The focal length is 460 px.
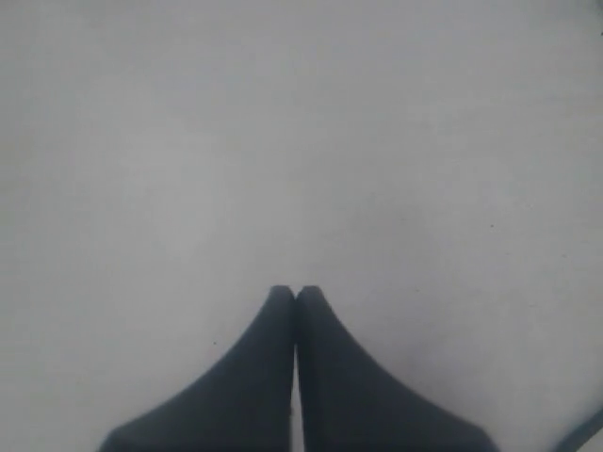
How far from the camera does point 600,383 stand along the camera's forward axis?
0.247 meters

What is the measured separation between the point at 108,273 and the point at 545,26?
1.203 ft

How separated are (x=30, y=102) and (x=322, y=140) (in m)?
0.253

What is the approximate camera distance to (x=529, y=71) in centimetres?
34.1

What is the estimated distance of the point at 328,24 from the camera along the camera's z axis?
1.277 ft

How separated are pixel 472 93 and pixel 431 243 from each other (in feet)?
0.400

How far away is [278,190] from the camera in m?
0.326

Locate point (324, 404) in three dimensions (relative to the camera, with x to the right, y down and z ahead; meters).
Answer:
(0.003, 0.028, 0.065)

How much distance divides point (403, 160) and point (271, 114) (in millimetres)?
107

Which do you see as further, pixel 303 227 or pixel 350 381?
pixel 303 227

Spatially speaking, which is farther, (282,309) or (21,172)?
(21,172)

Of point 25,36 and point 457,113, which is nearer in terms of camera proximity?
point 457,113

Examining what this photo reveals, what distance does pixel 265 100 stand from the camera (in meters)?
0.364

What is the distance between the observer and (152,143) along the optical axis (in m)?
0.360

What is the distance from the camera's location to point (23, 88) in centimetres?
40.2

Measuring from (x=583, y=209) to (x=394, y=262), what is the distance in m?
0.121

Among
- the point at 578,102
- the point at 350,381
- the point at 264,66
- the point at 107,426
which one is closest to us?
the point at 350,381

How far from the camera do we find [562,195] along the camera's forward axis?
29.6 cm

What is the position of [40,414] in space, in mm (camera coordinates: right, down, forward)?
(-157, 126, 282)

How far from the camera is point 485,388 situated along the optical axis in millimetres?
254

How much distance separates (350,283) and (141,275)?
0.457 feet

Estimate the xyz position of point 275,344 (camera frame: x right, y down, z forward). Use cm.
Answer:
(-0.4, 2.6, 8.5)

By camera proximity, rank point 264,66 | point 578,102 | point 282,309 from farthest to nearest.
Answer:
point 264,66
point 578,102
point 282,309
